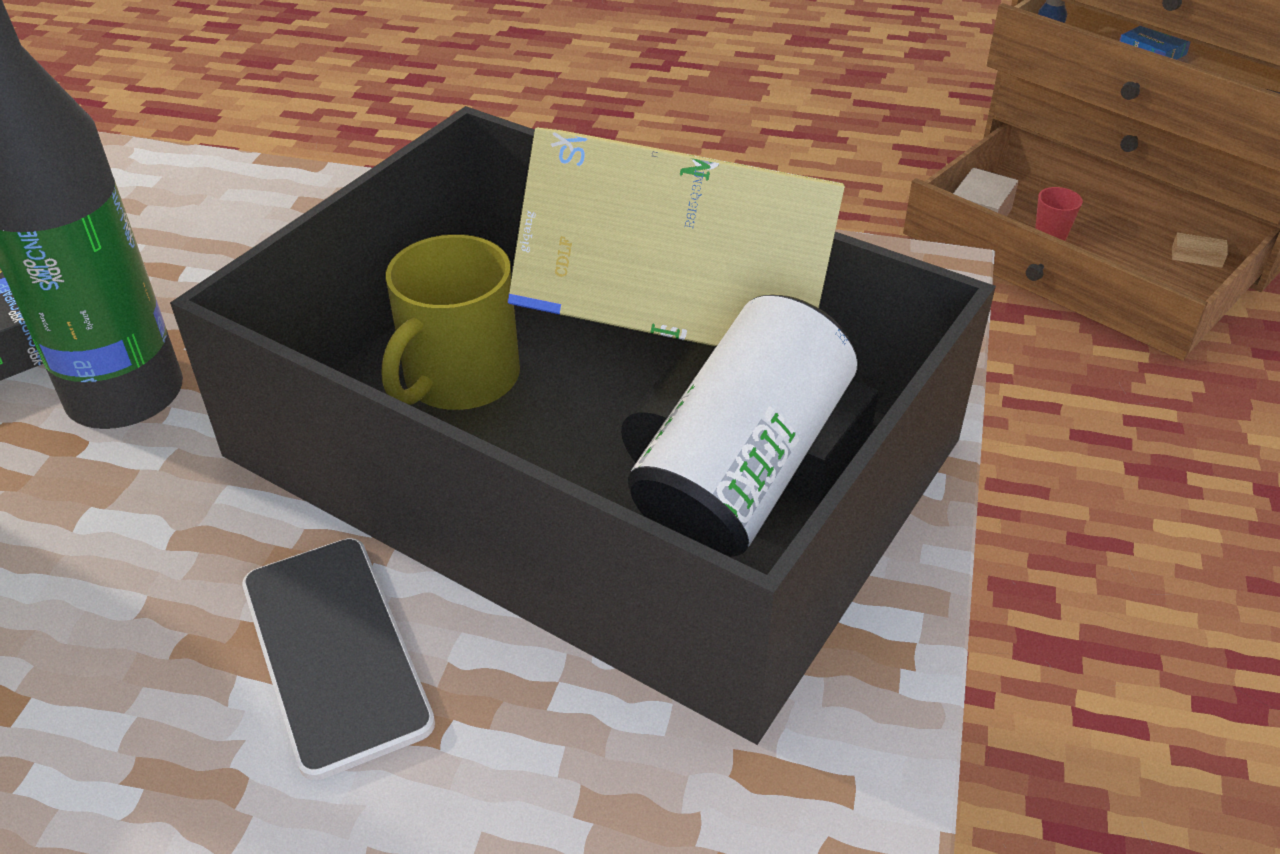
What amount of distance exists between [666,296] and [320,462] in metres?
0.217

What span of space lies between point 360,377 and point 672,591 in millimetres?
331

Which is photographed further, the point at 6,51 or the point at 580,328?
the point at 580,328

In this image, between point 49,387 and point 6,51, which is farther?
point 49,387

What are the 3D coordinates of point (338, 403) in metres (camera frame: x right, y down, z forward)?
(-0.158, -0.012, 0.641)

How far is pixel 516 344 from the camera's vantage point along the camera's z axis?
0.796 m

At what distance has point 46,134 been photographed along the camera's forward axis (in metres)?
0.656

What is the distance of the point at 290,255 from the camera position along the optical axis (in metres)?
0.737

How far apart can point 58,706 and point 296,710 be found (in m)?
0.126

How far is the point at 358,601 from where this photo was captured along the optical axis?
667 mm

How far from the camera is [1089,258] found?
1.876 metres

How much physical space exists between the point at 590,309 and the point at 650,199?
0.068 m

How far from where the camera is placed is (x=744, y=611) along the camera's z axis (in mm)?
548

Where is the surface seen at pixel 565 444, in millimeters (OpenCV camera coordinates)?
(-46, 11, 763)

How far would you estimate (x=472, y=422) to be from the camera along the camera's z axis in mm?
778

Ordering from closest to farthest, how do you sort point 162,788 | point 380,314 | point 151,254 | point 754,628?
point 754,628 < point 162,788 < point 380,314 < point 151,254

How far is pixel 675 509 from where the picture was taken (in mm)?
574
